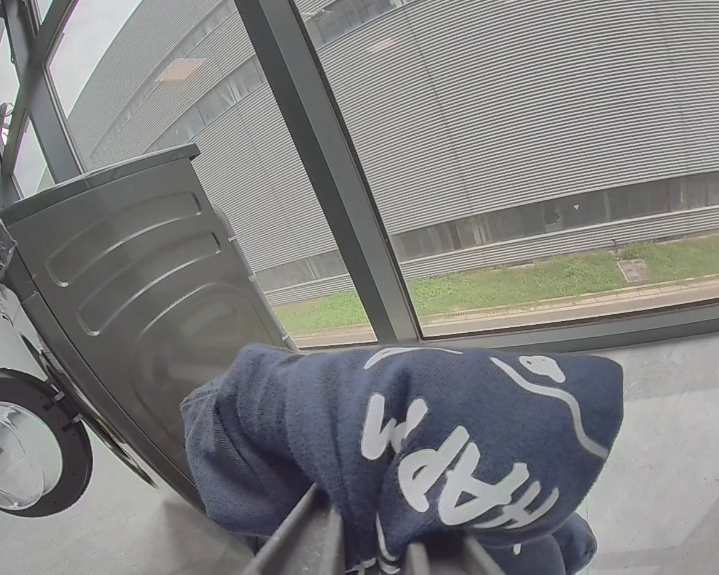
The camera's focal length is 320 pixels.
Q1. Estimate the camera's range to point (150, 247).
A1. Point (150, 247) sits about 47.7 cm away.

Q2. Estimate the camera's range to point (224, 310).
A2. Point (224, 310) sits about 58.9 cm away.

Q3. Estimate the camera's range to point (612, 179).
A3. Point (612, 179) sits about 64.3 cm away.

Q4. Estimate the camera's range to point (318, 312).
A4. Point (318, 312) sits about 119.3 cm away.

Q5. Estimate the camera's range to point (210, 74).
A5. Point (210, 74) sits about 85.8 cm away.

